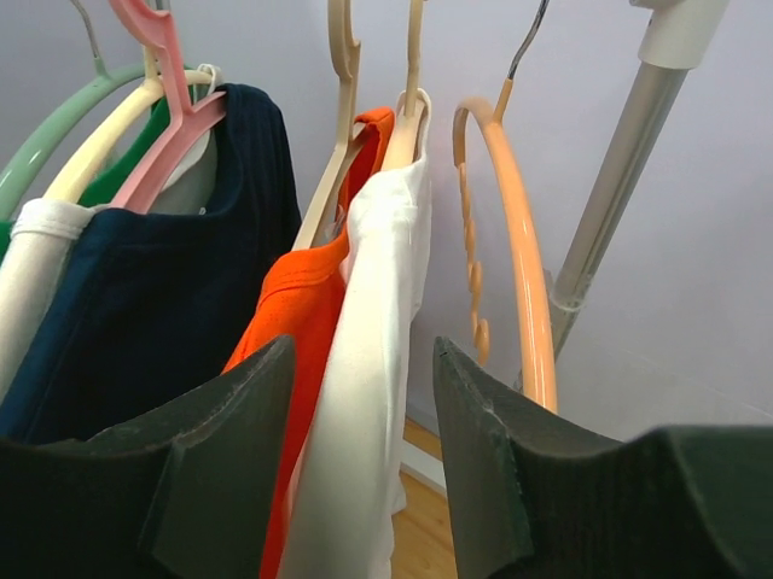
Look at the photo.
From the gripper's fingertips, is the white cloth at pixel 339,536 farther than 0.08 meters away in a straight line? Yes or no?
no
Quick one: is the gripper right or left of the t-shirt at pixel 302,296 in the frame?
right
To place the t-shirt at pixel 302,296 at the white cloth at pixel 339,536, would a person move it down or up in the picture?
down
